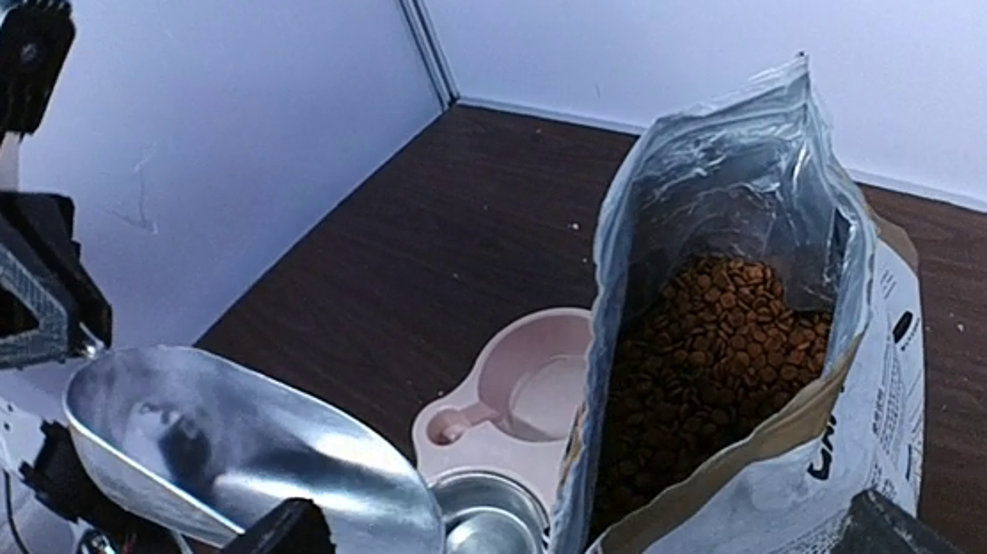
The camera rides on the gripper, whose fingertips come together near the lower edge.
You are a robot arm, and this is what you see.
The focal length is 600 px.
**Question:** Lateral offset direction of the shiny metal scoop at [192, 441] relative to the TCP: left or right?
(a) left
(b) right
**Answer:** (a)

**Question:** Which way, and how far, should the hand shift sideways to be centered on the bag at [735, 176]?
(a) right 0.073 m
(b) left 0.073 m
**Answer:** (a)

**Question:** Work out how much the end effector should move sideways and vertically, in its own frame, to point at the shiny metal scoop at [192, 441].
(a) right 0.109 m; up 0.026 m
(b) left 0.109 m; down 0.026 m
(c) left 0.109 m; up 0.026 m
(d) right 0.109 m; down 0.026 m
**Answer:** (b)

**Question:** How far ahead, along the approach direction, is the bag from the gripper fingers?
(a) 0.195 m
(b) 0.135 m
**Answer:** (a)

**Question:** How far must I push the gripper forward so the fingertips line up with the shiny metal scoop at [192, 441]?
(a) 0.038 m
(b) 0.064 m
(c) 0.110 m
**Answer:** (a)

